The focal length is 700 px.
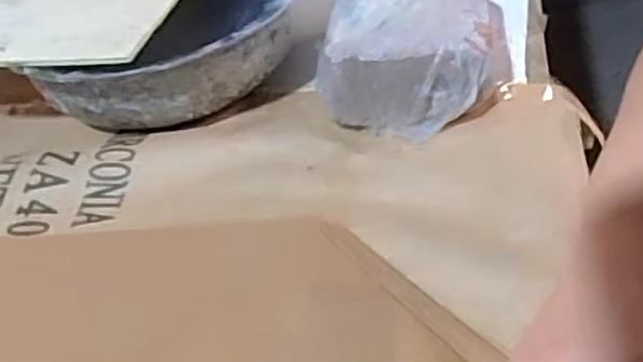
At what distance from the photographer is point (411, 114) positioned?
1.547ft

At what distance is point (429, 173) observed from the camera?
0.45 m

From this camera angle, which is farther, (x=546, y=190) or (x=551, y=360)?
(x=546, y=190)

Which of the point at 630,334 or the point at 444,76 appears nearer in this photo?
the point at 630,334

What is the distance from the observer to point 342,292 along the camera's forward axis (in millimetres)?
376

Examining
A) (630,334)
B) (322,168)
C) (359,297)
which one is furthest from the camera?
(322,168)

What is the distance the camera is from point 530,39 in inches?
21.41

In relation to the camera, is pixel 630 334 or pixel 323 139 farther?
pixel 323 139

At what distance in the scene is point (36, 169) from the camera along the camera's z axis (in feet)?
1.69

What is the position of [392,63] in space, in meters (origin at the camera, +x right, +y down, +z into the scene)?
(0.047, -0.077, 0.453)

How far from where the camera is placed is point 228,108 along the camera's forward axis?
0.53 m

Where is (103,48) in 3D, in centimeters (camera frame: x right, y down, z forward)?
(-13.7, -8.6, 47.7)

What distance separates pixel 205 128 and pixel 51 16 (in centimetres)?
13.2

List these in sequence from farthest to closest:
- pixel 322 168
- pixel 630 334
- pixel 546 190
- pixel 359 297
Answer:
pixel 322 168 → pixel 546 190 → pixel 359 297 → pixel 630 334

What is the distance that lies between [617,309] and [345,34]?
0.31m

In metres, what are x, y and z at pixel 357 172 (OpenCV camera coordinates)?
(0.025, -0.006, 0.462)

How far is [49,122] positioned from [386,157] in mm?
268

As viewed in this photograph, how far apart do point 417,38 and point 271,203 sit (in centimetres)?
14.4

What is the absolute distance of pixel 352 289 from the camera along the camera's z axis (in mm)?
375

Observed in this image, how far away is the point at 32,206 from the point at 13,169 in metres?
0.04

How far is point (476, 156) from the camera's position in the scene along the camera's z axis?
1.473ft

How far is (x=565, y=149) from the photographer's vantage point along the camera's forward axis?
43.5cm

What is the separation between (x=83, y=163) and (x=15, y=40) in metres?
0.09
